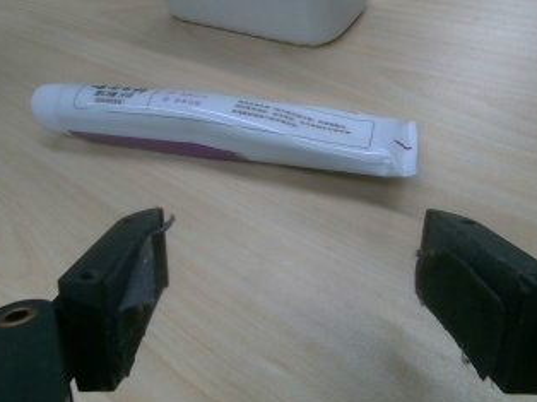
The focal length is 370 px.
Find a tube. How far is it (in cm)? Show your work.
Location: (226, 127)
Edges: (222, 150), (229, 96)
Span in pixels = sqrt((229 - 222)^2 + (150 - 96)^2) = 54 px
Actual span ≈ 2.6 cm
Depth = focal length * actual span / span in pixels = 370 * 2.6 / 54 = 17.8 cm
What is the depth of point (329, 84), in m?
0.210
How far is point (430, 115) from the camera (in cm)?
18.4
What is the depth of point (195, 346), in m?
0.138
